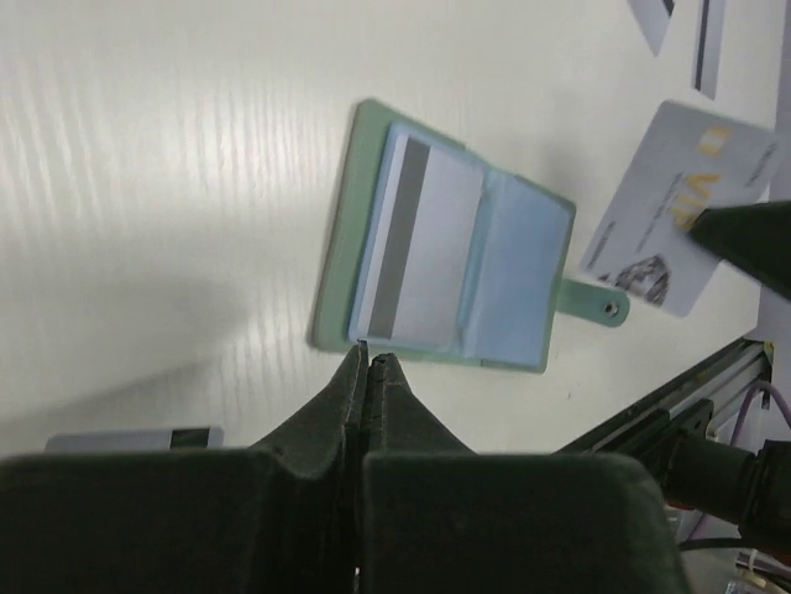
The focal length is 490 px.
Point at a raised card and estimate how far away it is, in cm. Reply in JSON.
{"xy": [658, 209], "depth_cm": 21.9}
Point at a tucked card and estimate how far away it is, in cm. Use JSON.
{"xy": [427, 254], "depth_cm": 21.5}
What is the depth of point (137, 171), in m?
0.147
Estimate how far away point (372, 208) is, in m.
0.195
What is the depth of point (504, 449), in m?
0.285
